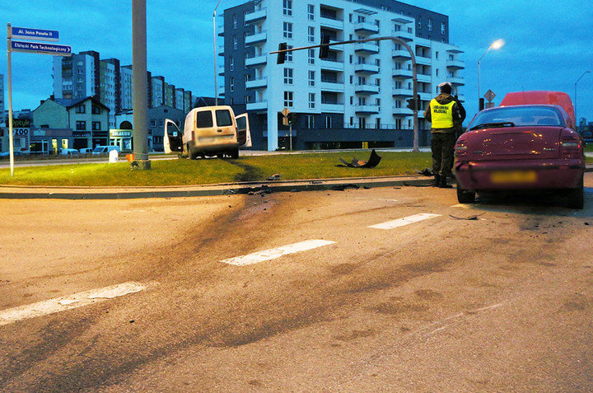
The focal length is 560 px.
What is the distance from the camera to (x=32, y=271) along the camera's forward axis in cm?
525

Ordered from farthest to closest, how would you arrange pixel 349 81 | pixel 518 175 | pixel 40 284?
pixel 349 81 → pixel 518 175 → pixel 40 284

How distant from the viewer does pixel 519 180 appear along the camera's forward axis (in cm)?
844

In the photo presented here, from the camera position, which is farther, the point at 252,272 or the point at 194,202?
the point at 194,202

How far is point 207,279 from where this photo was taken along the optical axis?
191 inches

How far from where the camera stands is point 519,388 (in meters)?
2.79

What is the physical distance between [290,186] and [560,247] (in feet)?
23.3

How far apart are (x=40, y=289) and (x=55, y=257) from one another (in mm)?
1369

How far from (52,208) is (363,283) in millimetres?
7470

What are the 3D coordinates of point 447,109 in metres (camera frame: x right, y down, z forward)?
(3.15, -1.82, 11.68)

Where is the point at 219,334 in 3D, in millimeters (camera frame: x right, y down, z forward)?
(-482, 866, 3512)

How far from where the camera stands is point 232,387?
9.16 ft

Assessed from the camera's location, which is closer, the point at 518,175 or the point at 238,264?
the point at 238,264

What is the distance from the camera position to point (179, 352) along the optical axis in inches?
127

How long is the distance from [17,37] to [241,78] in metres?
54.6

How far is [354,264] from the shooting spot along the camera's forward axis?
536cm

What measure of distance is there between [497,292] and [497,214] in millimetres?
4228

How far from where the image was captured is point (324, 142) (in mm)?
65438

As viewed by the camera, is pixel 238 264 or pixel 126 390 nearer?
pixel 126 390

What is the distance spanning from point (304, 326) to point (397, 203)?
6540 millimetres

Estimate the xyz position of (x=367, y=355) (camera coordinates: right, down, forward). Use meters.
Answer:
(0.40, 0.90, 3.18)

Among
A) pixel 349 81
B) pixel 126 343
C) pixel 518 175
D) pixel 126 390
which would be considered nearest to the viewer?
pixel 126 390

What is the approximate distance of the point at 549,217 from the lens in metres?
8.03
